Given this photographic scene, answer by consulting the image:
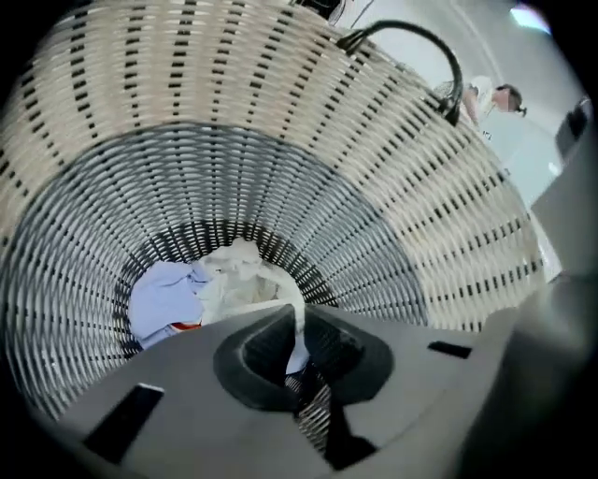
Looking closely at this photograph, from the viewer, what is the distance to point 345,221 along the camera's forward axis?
7.39 inches

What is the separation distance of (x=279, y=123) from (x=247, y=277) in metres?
0.23

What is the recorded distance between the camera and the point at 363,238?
0.18m

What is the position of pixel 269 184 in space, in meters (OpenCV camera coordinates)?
(-0.040, -0.073, 0.191)

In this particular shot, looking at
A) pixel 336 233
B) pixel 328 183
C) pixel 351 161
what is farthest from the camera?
pixel 336 233

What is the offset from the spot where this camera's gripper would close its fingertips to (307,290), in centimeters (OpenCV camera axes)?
(1.2, 5.7, 17.0)

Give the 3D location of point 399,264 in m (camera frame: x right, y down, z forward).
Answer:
(0.125, 0.034, 0.151)

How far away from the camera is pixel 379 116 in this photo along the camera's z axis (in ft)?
0.34

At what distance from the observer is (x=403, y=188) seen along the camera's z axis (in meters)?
0.13

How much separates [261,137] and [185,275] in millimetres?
246

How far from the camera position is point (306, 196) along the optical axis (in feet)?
0.64

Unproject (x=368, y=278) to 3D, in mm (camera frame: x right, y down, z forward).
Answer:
(100, 59, 185)

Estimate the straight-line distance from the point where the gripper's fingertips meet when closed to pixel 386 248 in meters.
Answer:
0.12

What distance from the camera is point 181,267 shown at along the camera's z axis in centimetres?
20.5

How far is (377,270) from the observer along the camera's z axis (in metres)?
0.17

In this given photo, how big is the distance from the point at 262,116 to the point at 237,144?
4.2 cm

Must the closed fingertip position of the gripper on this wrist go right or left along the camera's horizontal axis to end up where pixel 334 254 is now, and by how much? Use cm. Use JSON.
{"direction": "right", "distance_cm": 5.0}

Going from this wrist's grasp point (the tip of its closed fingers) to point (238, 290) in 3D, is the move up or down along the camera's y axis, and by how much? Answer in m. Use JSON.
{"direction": "down", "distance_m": 0.039}

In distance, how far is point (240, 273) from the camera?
0.759ft

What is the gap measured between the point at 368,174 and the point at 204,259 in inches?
11.44

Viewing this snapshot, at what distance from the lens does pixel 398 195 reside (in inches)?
5.31

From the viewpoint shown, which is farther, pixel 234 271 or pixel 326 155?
pixel 234 271

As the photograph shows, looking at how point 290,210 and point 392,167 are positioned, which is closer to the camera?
point 392,167

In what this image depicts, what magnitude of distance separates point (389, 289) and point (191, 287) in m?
0.31

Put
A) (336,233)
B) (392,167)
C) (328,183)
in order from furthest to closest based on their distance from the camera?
(336,233) → (328,183) → (392,167)

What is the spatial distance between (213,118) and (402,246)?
9.89 inches

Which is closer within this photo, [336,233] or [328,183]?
[328,183]
